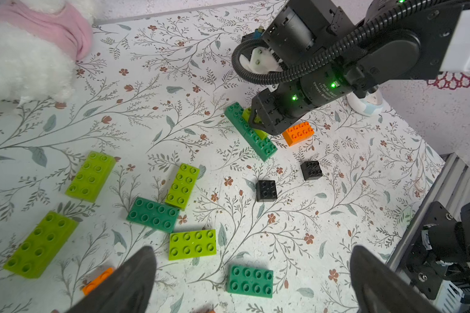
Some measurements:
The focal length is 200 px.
In this image, is the base green brick at x=33, y=255 narrower than 20 mm?
A) Yes B) No
B
Is the base green brick at x=33, y=255 farther from the camera than the lime green brick at x=86, y=185, or is it the other way around?
A) the base green brick B) the lime green brick
B
